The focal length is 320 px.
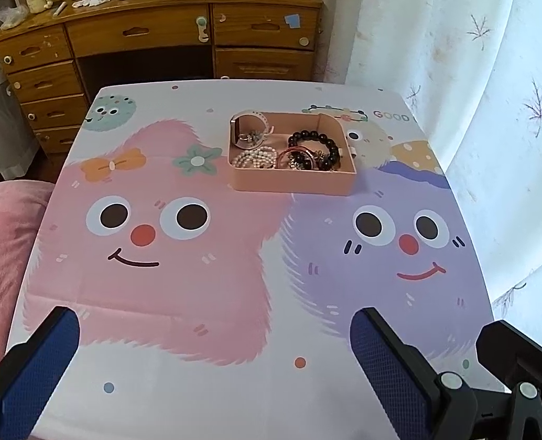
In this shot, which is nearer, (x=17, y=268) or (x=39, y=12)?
(x=17, y=268)

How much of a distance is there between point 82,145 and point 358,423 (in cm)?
58.7

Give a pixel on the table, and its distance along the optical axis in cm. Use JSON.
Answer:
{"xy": [224, 419], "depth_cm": 28.7}

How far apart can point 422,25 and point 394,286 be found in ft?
1.71

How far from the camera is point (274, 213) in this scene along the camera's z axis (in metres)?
0.44

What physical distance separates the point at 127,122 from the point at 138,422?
0.48m

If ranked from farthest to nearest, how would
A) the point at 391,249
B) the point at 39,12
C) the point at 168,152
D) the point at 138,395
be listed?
the point at 39,12 → the point at 168,152 → the point at 391,249 → the point at 138,395

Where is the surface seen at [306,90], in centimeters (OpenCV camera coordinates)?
(7.9, -25.9, 61.6)

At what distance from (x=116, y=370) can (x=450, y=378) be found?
337 millimetres

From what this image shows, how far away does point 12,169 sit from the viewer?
109.8 cm

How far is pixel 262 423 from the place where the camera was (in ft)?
0.95

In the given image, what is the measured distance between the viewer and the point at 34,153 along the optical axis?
3.977 feet

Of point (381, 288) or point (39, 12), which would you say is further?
point (39, 12)

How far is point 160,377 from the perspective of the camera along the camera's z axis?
0.993 ft

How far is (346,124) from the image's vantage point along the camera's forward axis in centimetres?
56.6

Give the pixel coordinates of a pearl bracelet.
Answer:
(255, 158)

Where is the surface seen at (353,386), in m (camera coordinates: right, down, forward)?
(0.099, 0.183, 0.320)

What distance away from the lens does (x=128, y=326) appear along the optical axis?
12.99 inches

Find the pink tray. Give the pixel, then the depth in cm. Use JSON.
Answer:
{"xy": [292, 182], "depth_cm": 44.1}

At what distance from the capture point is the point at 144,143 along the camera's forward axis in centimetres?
49.4

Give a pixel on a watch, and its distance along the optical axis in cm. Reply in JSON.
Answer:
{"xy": [251, 126], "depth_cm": 50.2}

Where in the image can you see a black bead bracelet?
[315, 142]
